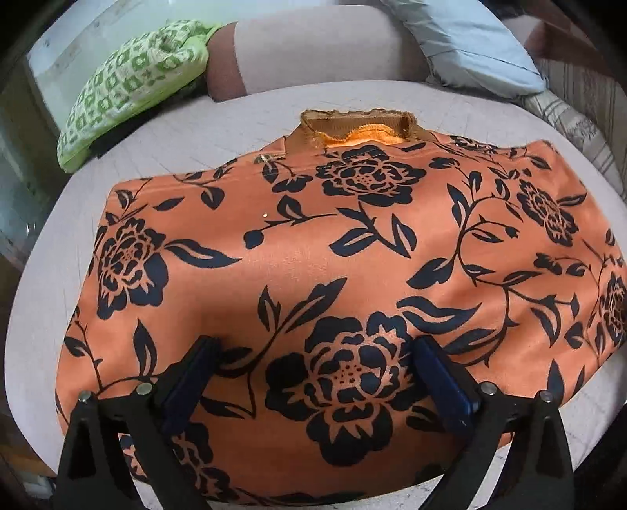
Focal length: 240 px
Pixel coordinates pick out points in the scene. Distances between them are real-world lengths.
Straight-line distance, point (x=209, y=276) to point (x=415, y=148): 182 mm.
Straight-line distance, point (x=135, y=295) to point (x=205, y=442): 89 mm.
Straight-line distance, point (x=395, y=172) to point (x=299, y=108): 222 mm.
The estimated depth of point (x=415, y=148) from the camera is 172 mm.
